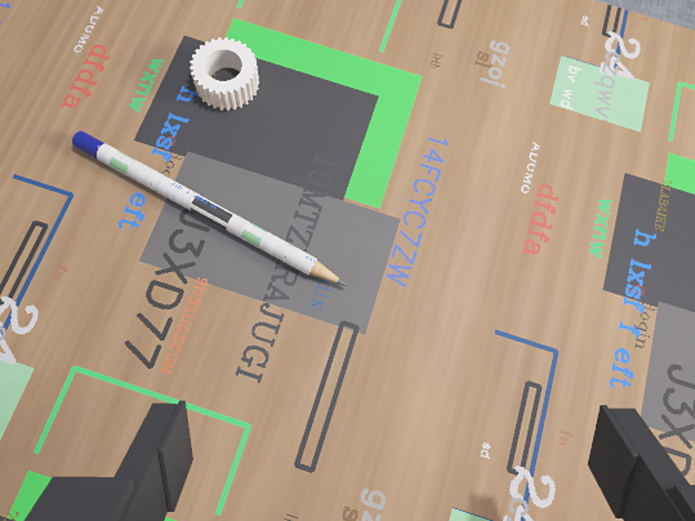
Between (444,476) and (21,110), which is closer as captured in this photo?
(444,476)

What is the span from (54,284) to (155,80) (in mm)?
98

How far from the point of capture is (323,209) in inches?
9.47

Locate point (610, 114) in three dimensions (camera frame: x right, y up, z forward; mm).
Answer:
(119, 66, 265)

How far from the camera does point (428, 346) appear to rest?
0.226 m

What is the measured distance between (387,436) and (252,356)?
59 millimetres

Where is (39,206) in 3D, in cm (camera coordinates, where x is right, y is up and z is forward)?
(-12.5, 2.2, 23.2)

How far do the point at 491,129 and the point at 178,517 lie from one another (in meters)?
0.201

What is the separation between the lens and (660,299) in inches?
9.42

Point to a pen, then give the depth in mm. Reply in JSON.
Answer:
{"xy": [203, 206], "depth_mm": 229}

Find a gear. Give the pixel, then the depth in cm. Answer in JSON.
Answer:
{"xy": [225, 59], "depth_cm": 25.3}

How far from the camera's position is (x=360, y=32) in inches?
10.56

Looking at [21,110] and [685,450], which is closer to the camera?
[685,450]

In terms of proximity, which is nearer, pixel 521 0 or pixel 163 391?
pixel 163 391

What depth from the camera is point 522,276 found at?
0.238 metres

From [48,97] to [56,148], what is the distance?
0.025 metres

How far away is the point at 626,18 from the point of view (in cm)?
28.1

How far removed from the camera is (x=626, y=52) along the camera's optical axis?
27.5 cm

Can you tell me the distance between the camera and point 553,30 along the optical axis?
276mm
